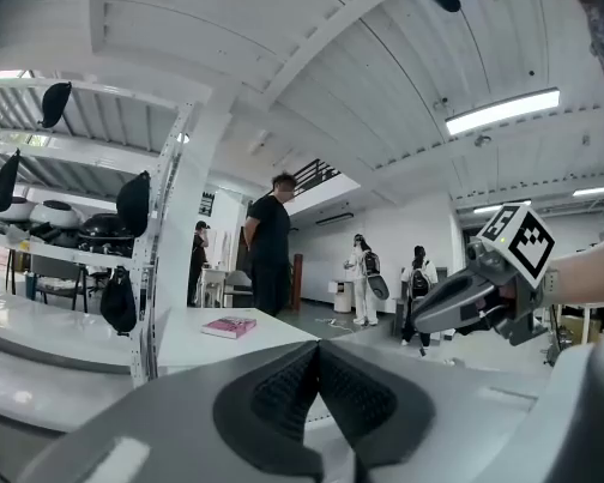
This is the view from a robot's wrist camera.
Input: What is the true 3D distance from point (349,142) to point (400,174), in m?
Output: 1.09
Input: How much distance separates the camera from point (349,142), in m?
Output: 2.38
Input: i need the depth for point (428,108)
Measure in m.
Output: 1.53
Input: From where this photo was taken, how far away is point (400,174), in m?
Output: 2.73
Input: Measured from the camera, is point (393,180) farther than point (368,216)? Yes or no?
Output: No.
